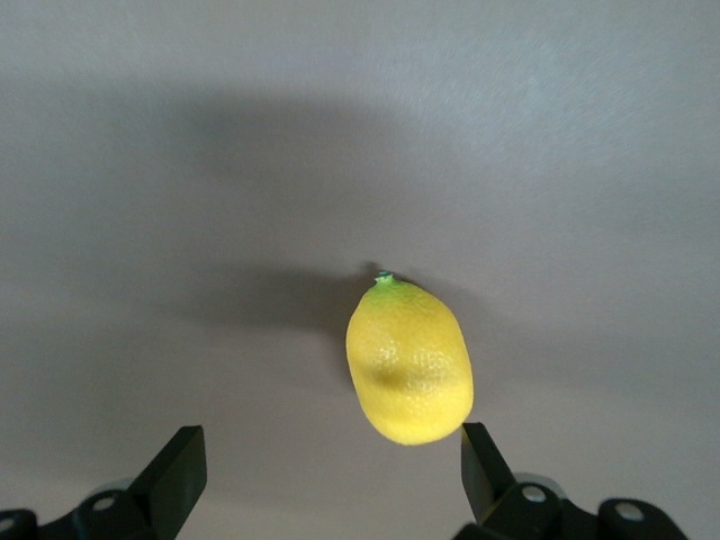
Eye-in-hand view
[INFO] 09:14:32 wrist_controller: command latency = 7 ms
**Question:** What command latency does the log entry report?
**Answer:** The log entry reports a command latency of 7 ms.

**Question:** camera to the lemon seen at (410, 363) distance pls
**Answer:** Roughly 19.5 centimeters.

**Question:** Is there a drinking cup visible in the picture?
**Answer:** No, there is no drinking cup visible in the picture.

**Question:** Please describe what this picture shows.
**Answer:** The picture shows a yellow lemon with a greenish tip on a plain grey surface, with two black gripper jaws at the lower edge and soft shadows nearby.

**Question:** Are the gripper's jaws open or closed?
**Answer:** Open, spread apart

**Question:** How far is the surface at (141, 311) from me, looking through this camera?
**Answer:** Roughly 25.6 centimeters.

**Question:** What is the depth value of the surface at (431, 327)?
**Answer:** Roughly 20.0 centimeters.

